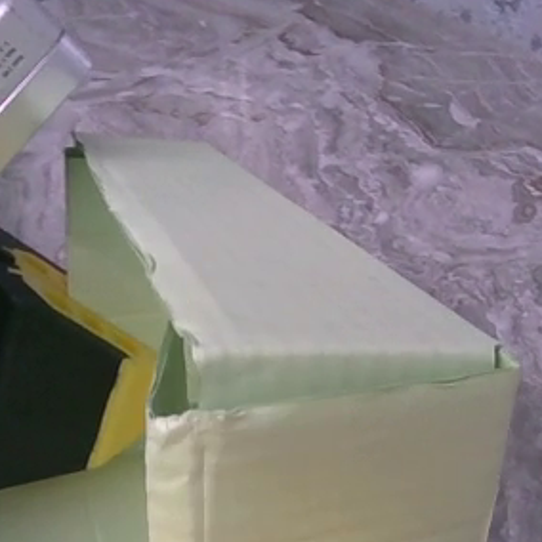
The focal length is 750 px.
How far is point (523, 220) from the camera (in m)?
0.37
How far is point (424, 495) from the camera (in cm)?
8.5
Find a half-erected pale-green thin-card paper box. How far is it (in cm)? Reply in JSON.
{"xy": [331, 413], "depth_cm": 7.7}
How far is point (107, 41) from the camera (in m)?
0.54
